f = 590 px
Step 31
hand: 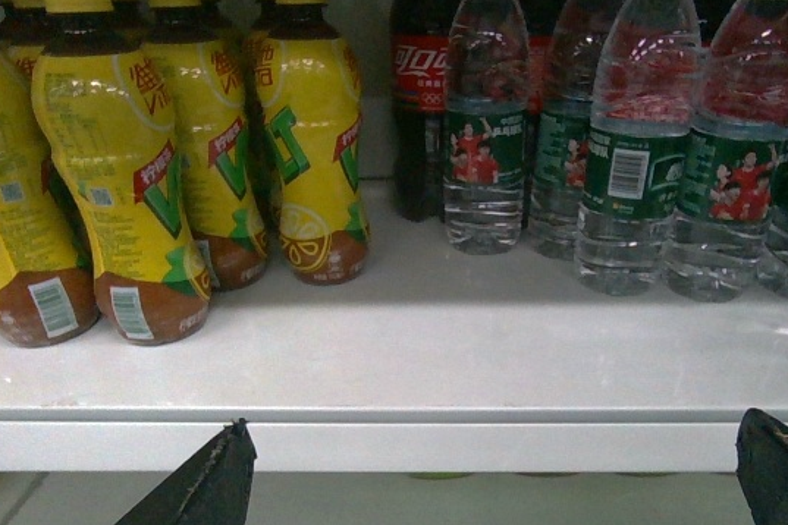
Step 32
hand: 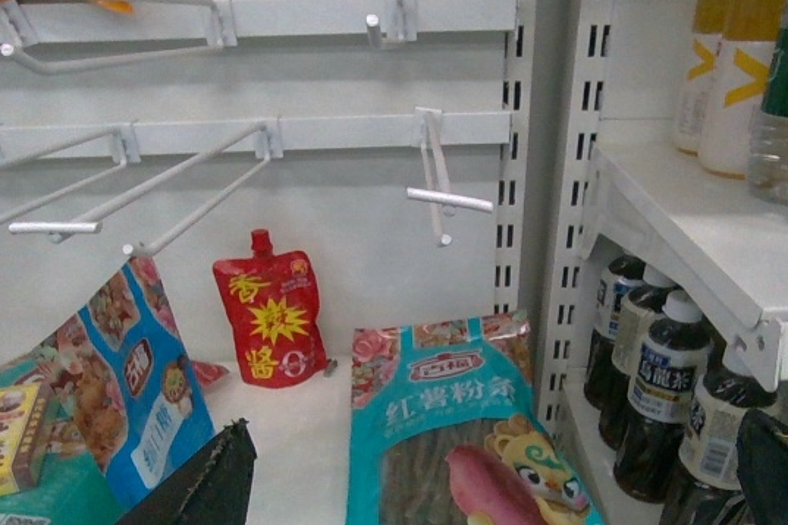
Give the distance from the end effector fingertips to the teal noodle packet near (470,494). 36.0 centimeters.
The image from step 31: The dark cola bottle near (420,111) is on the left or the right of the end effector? Left.
